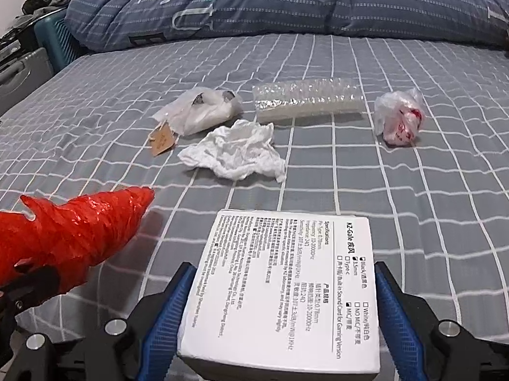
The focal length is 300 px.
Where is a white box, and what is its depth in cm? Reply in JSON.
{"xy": [279, 312], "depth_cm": 9.7}
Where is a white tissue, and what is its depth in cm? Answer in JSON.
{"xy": [236, 151], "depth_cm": 30.0}
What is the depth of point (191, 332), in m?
0.091
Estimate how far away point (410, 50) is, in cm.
66.6
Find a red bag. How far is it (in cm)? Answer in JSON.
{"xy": [74, 235], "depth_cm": 14.4}
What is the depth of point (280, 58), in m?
0.619
